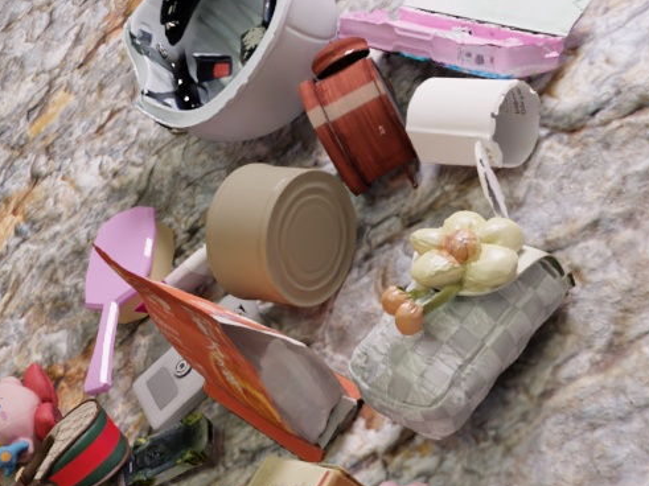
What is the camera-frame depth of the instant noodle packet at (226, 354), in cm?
100.5
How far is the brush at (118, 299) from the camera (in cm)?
127.1
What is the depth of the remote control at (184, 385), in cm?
117.2
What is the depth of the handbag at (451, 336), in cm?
94.1
